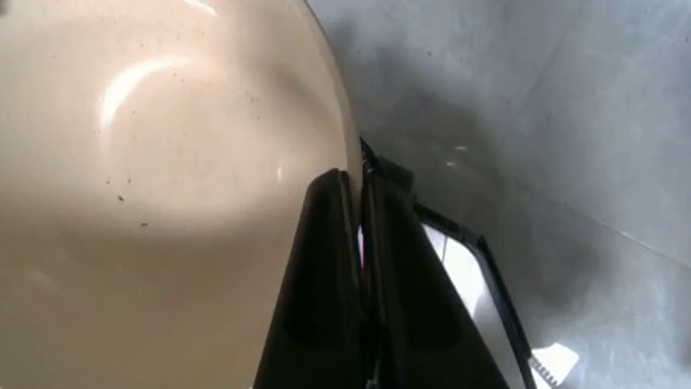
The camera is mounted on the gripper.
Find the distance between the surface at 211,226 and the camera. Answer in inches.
7.8 inches.
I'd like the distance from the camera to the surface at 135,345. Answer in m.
0.177 metres.
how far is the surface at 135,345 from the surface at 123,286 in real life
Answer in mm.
25 millimetres.
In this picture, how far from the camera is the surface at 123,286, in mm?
190 millimetres.
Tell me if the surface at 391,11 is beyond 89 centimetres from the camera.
No.
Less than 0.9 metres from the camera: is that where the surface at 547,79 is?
Yes.
